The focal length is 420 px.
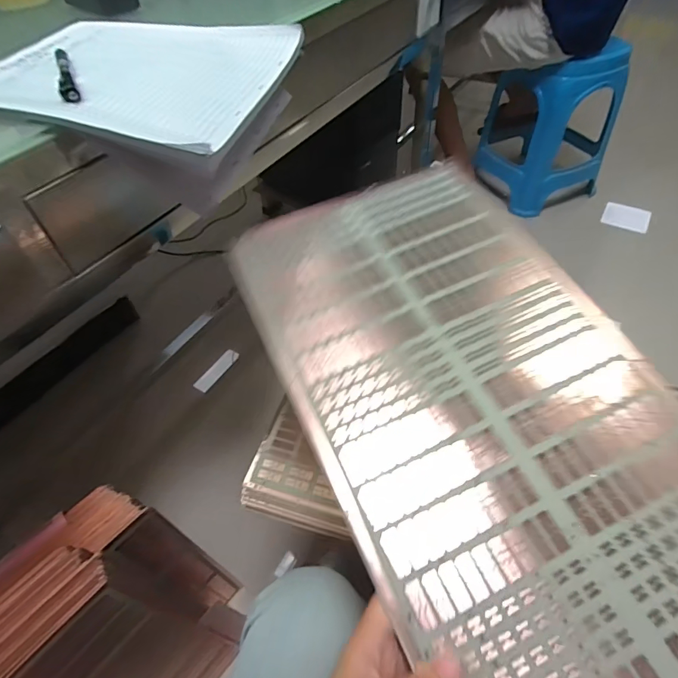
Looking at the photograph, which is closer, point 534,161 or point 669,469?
point 669,469

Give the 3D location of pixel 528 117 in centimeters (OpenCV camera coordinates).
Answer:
(65.0, -76.0, 145.5)

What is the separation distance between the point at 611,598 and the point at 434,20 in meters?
0.95

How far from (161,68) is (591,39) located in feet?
3.73

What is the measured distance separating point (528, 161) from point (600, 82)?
0.26m

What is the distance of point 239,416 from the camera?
118.5cm

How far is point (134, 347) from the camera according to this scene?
1353 mm

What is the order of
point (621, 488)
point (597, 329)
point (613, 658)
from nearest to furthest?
point (613, 658)
point (621, 488)
point (597, 329)

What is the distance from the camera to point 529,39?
1.10m

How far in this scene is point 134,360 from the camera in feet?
4.47

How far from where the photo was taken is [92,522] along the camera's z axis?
0.48 meters

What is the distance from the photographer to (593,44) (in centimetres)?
107.1

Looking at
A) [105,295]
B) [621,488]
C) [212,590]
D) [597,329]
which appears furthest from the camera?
[105,295]

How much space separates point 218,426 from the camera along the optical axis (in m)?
1.16

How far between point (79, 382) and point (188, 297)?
45.8 centimetres

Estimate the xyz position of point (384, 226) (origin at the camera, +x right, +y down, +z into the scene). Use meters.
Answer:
(0.044, -0.109, 0.408)

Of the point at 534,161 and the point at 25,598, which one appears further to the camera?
the point at 534,161

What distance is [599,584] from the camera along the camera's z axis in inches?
9.69

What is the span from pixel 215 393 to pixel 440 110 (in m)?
1.09

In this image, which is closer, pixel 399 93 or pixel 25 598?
pixel 25 598

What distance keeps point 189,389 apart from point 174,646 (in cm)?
62.9

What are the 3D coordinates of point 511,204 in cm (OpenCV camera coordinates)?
(58.1, -45.2, 142.7)

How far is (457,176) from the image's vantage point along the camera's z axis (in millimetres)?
426
